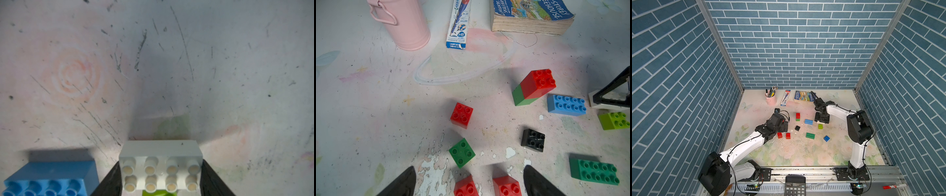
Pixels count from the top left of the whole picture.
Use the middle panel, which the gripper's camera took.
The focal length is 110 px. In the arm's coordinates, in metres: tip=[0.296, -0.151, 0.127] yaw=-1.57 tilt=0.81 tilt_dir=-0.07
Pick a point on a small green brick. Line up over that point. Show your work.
Small green brick: at (461, 152)
Where the gripper would land: (465, 157)
Error right in the image ≈ -0.006 m
Error up in the image ≈ 0.007 m
Image right, in the arm's axes = (cos(yaw), sin(yaw)) = (cos(-1.57), sin(-1.57)) = (0.001, -1.000)
Image up, in the arm's axes = (-sin(yaw), cos(yaw)) = (1.000, 0.001)
Move = error right × image right + error up × image up = -0.006 × (0.001, -1.000) + 0.007 × (1.000, 0.001) = (0.007, 0.006) m
Target = tip + move = (0.296, -0.151) + (0.007, 0.006) = (0.303, -0.145) m
Distance to move = √(0.007² + 0.006²) = 0.009 m
Already lined up (within 0.02 m)? 0.009 < 0.02, so yes
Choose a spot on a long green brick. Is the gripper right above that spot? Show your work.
Long green brick: at (594, 171)
Where the gripper would land: (465, 157)
Error right in the image ≈ 0.227 m
Error up in the image ≈ -0.022 m
Image right, in the arm's axes = (cos(yaw), sin(yaw)) = (cos(-1.57), sin(-1.57)) = (0.001, -1.000)
Image up, in the arm's axes = (-sin(yaw), cos(yaw)) = (1.000, 0.001)
Move = error right × image right + error up × image up = 0.227 × (0.001, -1.000) + (-0.022) × (1.000, 0.001) = (-0.022, -0.227) m
Target = tip + move = (0.296, -0.151) + (-0.022, -0.227) = (0.274, -0.378) m
Distance to move = √((-0.022)² + (-0.227)²) = 0.228 m
Lined up (within 0.02 m)? 0.228 ≥ 0.02, so no
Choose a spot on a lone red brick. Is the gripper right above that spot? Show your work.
Lone red brick: at (461, 115)
Where the gripper would land: (465, 157)
Error right in the image ≈ -0.008 m
Error up in the image ≈ 0.063 m
Image right, in the arm's axes = (cos(yaw), sin(yaw)) = (cos(-1.57), sin(-1.57)) = (0.001, -1.000)
Image up, in the arm's axes = (-sin(yaw), cos(yaw)) = (1.000, 0.001)
Move = error right × image right + error up × image up = -0.008 × (0.001, -1.000) + 0.063 × (1.000, 0.001) = (0.063, 0.008) m
Target = tip + move = (0.296, -0.151) + (0.063, 0.008) = (0.359, -0.143) m
Distance to move = √(0.063² + 0.008²) = 0.064 m
Lined up (within 0.02 m)? 0.064 ≥ 0.02, so no
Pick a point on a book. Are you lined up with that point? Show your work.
Book: at (532, 16)
Where the gripper would land: (465, 157)
Error right in the image ≈ 0.160 m
Error up in the image ≈ 0.298 m
Image right, in the arm's axes = (cos(yaw), sin(yaw)) = (cos(-1.57), sin(-1.57)) = (0.001, -1.000)
Image up, in the arm's axes = (-sin(yaw), cos(yaw)) = (1.000, 0.001)
Move = error right × image right + error up × image up = 0.160 × (0.001, -1.000) + 0.298 × (1.000, 0.001) = (0.298, -0.160) m
Target = tip + move = (0.296, -0.151) + (0.298, -0.160) = (0.594, -0.311) m
Distance to move = √(0.298² + (-0.160)²) = 0.338 m
Lined up (within 0.02 m)? 0.338 ≥ 0.02, so no
